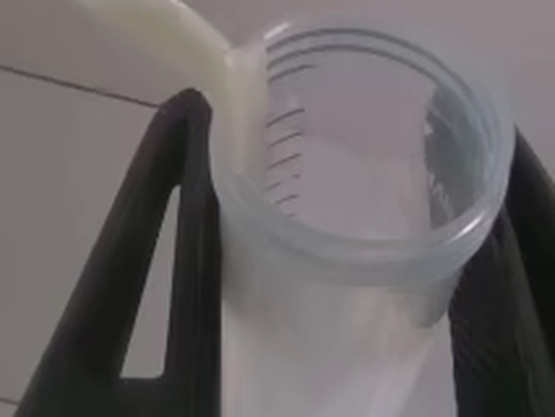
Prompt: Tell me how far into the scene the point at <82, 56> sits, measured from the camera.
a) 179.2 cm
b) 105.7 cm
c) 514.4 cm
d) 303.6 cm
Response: b)

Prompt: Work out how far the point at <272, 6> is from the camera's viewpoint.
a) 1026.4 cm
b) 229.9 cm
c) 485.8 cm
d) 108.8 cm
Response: d)

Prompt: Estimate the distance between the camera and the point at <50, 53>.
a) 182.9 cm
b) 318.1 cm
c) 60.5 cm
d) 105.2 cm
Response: d)

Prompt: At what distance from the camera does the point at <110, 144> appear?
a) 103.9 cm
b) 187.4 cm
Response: a)

